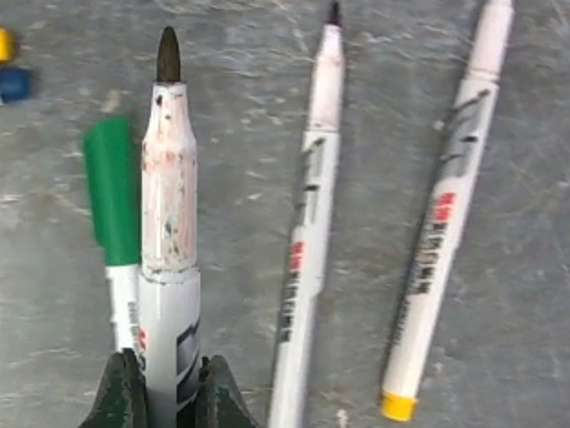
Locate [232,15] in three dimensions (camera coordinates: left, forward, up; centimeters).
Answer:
(1.6, 21.2, 5.7)

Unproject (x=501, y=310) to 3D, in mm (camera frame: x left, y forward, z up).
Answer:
(-65, 224, -30)

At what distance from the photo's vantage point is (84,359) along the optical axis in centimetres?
21.0

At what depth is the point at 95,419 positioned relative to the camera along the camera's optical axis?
10.0 cm

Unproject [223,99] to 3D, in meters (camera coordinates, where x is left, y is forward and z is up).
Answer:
(0.019, 0.212, 0.033)

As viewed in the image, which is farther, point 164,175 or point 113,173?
point 113,173

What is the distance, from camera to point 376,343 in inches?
8.67

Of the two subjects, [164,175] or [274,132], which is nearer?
[164,175]

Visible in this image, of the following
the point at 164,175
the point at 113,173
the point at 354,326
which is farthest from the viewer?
the point at 354,326

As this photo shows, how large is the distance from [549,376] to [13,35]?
191mm

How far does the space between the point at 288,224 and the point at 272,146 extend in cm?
2.4

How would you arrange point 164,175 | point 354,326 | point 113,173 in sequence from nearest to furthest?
1. point 164,175
2. point 113,173
3. point 354,326

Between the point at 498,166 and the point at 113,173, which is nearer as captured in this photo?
the point at 113,173

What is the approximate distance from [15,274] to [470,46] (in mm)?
150

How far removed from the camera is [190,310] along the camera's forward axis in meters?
0.13

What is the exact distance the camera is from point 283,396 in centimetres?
20.7

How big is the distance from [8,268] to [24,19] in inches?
2.88

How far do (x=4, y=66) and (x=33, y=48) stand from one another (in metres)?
0.01

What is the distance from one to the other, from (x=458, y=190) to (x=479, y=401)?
67 mm

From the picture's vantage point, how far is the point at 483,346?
8.82 inches

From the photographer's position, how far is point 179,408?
115 millimetres

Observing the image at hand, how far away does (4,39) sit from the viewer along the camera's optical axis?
197 mm

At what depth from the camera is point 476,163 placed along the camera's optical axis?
21.2 centimetres
